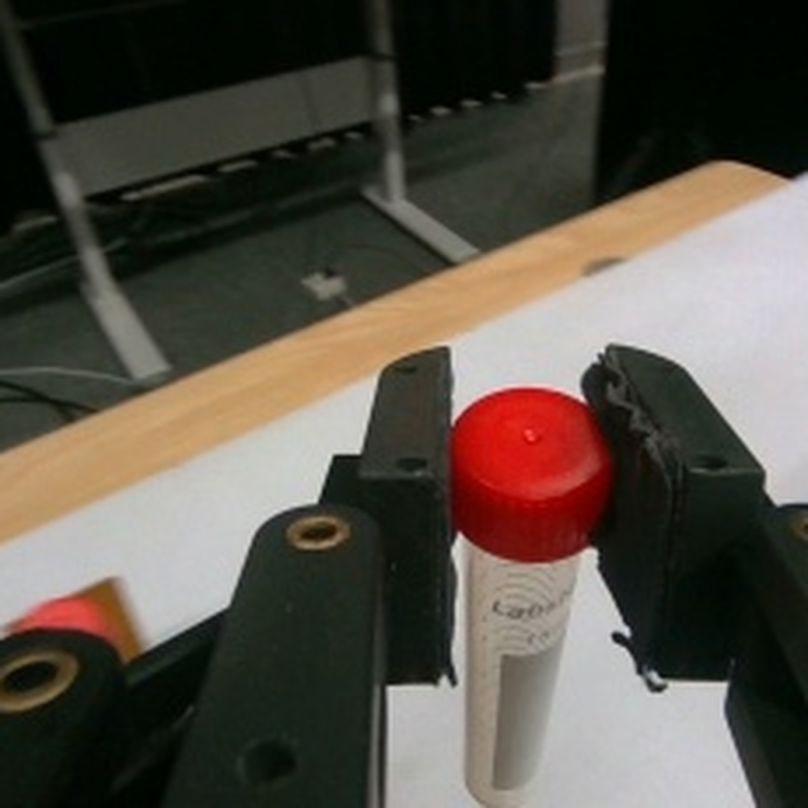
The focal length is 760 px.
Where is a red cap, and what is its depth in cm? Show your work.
Location: (529, 452)
Edge pixels: (531, 390), (531, 561)
Size in the image = 561 − 390 = 171 px
Real size ≈ 2.0 cm
Depth = focal length × real size / size in the image = 760 × 2.0 / 171 = 8.9 cm
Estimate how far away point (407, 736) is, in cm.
28.8
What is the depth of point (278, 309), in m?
1.64
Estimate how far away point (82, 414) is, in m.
1.39
